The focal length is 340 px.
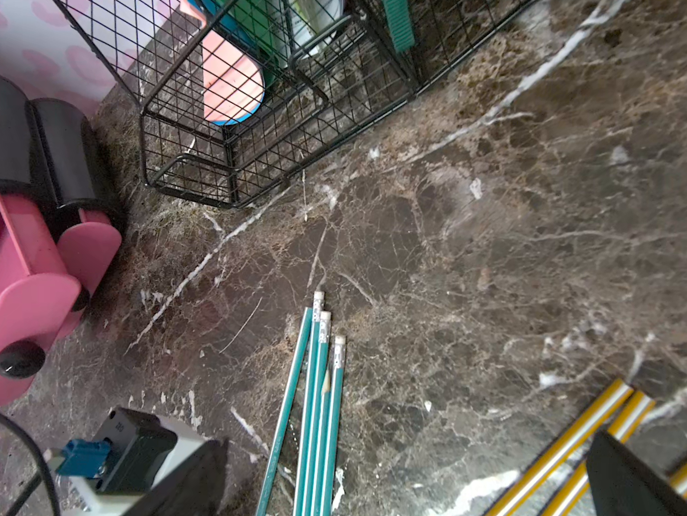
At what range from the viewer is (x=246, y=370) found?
285 millimetres

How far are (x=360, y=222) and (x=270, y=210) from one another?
9.1cm

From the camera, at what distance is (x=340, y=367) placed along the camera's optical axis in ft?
0.734

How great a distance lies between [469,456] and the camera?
0.172 metres

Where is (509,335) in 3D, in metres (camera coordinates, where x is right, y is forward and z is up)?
(0.088, 0.166, -0.038)

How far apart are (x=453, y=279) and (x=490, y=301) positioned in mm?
24

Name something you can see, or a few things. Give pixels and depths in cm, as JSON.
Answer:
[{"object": "drawer", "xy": [8, 288], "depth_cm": 30.4}, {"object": "yellow pencils", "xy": [549, 461], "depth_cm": 14.7}]

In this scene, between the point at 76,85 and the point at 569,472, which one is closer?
the point at 569,472

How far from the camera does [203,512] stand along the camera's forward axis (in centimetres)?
8.6

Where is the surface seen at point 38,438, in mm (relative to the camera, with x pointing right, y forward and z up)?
(-412, 518, -232)

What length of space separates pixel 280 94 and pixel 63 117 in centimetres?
33.8

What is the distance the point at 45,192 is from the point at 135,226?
7.6cm

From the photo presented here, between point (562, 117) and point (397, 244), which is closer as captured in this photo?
point (562, 117)

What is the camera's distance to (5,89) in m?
0.435

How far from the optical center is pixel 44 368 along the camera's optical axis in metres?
0.532

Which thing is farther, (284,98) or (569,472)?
(284,98)

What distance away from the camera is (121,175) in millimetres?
459

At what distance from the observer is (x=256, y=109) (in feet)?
0.996
